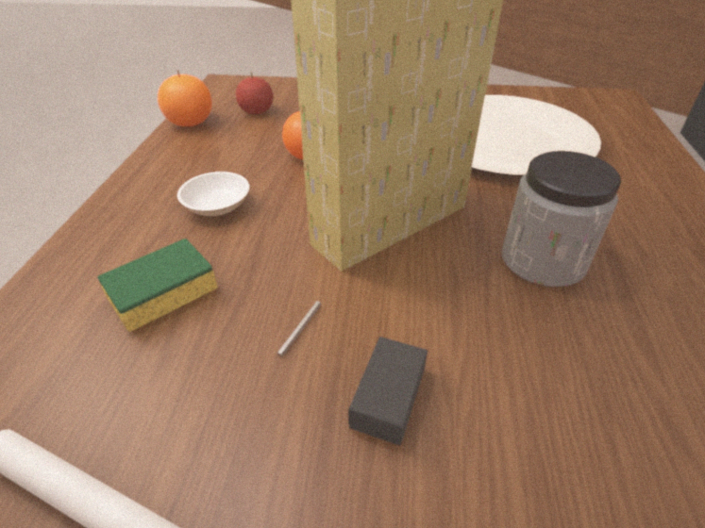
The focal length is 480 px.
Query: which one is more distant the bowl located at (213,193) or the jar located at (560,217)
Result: bowl
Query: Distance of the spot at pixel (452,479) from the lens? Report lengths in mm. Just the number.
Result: 333
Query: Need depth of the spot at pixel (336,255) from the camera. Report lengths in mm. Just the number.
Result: 489
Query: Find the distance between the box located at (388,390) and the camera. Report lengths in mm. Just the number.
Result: 355
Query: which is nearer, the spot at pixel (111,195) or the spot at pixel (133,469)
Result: spot at pixel (133,469)
